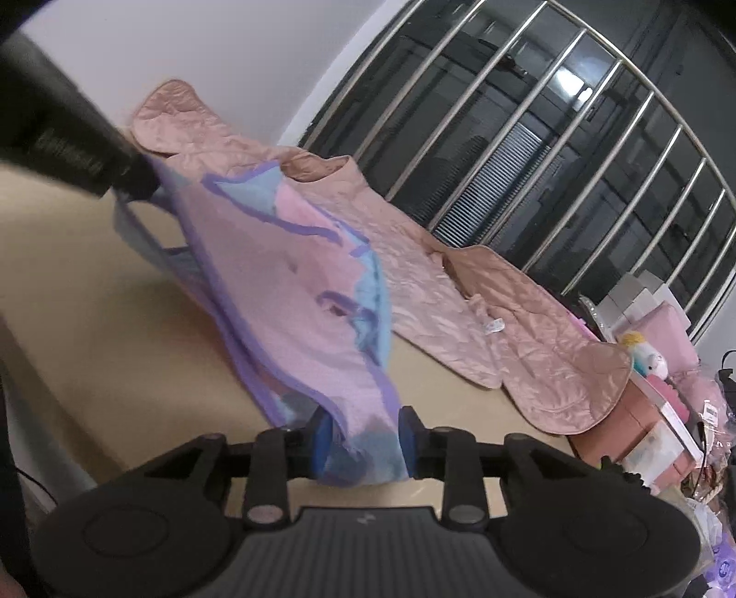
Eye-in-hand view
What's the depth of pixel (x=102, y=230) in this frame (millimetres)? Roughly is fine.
201 mm.
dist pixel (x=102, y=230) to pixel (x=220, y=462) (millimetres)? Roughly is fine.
244 mm.
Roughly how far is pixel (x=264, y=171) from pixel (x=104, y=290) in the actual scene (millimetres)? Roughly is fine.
288 mm.
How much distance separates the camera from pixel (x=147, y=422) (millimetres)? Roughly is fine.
134 mm.
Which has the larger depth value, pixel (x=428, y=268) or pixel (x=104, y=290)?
Pixel (x=428, y=268).
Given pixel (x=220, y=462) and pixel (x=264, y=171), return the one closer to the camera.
Pixel (x=220, y=462).
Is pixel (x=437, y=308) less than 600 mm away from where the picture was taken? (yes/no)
Yes.
